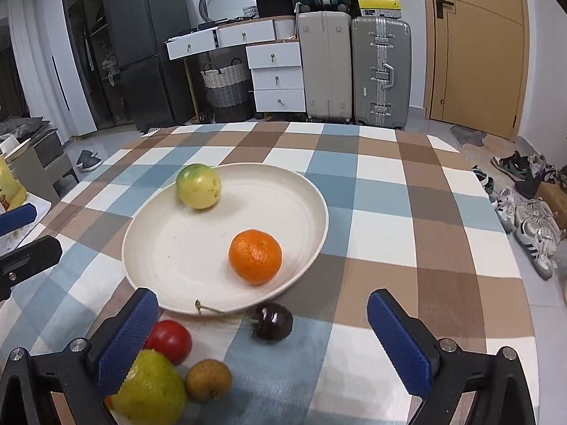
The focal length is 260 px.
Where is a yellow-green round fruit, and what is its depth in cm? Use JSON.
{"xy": [198, 186], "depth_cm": 25.8}
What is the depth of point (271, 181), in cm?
29.4
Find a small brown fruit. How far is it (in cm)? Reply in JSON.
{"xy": [208, 380], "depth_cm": 12.8}
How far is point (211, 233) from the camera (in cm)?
25.4
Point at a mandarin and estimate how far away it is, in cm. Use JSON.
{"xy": [255, 257], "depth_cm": 18.4}
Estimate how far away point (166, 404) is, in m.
0.105
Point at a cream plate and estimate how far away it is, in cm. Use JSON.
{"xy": [151, 249], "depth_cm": 23.9}
